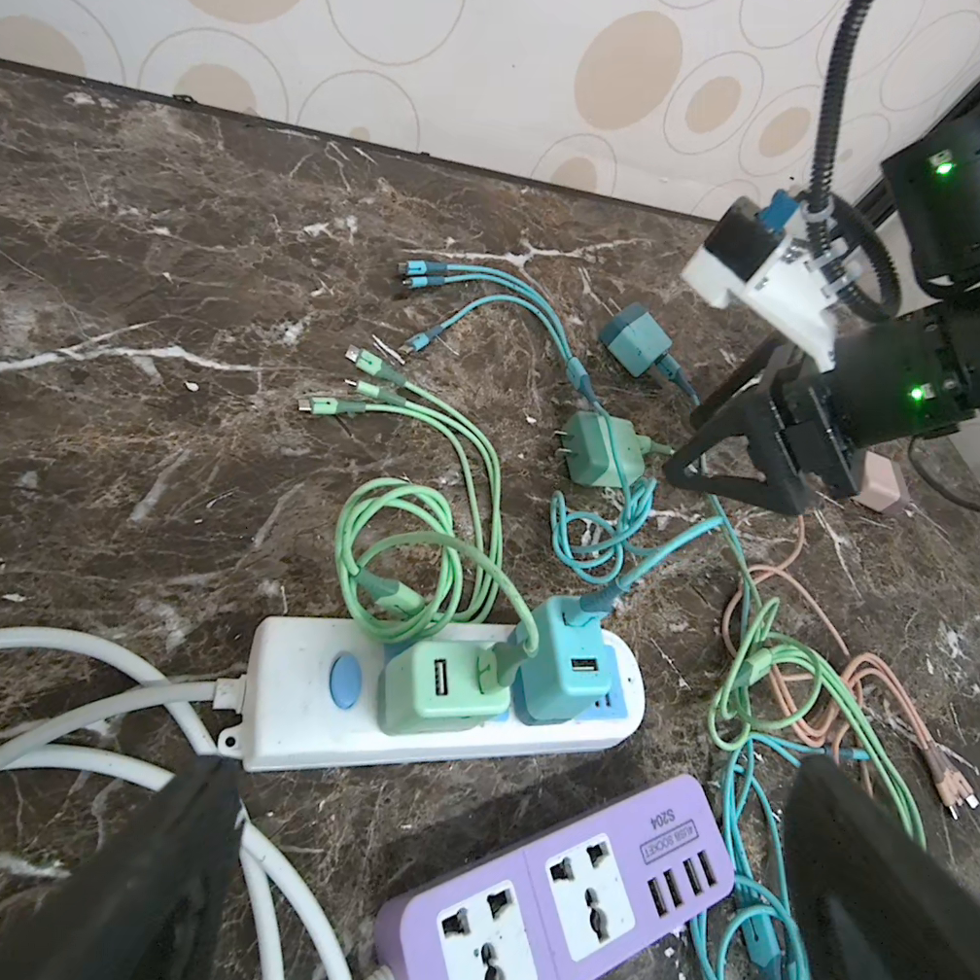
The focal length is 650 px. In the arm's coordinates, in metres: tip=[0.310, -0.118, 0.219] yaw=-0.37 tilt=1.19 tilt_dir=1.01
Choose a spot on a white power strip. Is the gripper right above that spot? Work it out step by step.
White power strip: pixel (300, 730)
Going straight down, the gripper lands at: (267, 913)
Error right in the picture ~ -0.002 m
Error up in the picture ~ 0.054 m
Picture right, in the arm's axes = (cos(yaw), sin(yaw)) = (cos(-0.37), sin(-0.37)) = (0.932, -0.362)
Picture up, in the arm's axes = (-sin(yaw), cos(yaw)) = (0.362, 0.932)
Move = error right * picture right + error up * picture up = -0.002 * (0.932, -0.362) + 0.054 * (0.362, 0.932) = (0.018, 0.051) m
Goal = tip + move = (0.310, -0.118) + (0.018, 0.051) = (0.328, -0.067) m
Length of the move = sqrt(0.018**2 + 0.051**2) = 0.054 m
Lined up (within 0.02 m)? 0.054 >= 0.02, so no
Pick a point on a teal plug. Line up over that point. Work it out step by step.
Teal plug: pixel (566, 678)
Going straight down, the gripper lands at: (267, 913)
Error right in the picture ~ 0.093 m
Error up in the picture ~ 0.072 m
Picture right, in the arm's axes = (cos(yaw), sin(yaw)) = (cos(-0.37), sin(-0.37)) = (0.932, -0.362)
Picture up, in the arm's axes = (-sin(yaw), cos(yaw)) = (0.362, 0.932)
Move = error right * picture right + error up * picture up = 0.093 * (0.932, -0.362) + 0.072 * (0.362, 0.932) = (0.113, 0.033) m
Goal = tip + move = (0.310, -0.118) + (0.113, 0.033) = (0.423, -0.085) m
Length of the move = sqrt(0.113**2 + 0.033**2) = 0.118 m
Already lined up (within 0.02 m)? 0.118 >= 0.02, so no
